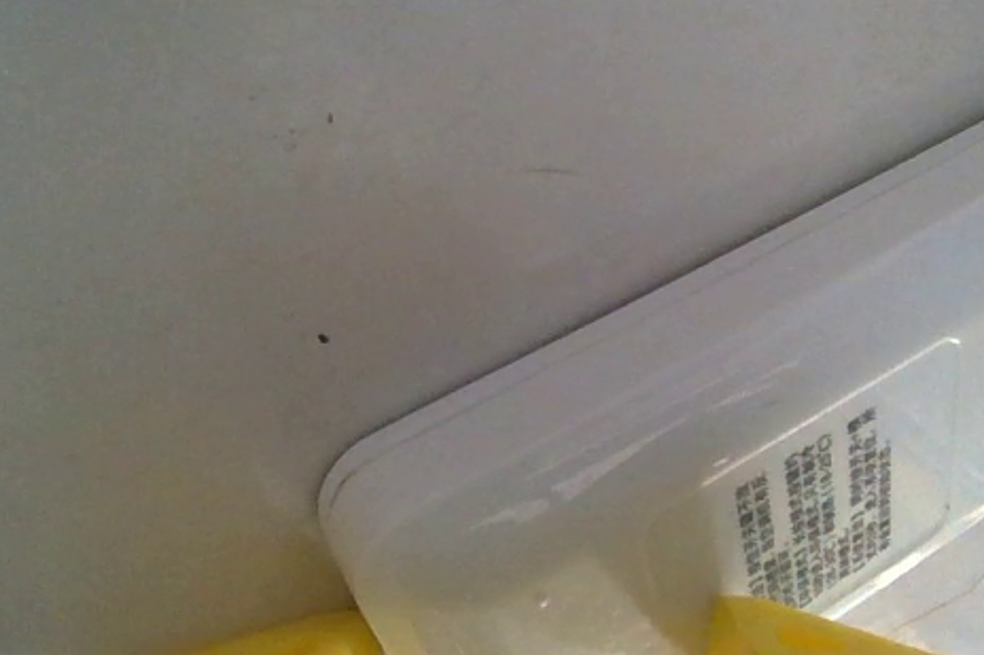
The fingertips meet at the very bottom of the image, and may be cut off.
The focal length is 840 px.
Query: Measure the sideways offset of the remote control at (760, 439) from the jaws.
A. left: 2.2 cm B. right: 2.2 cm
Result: B.
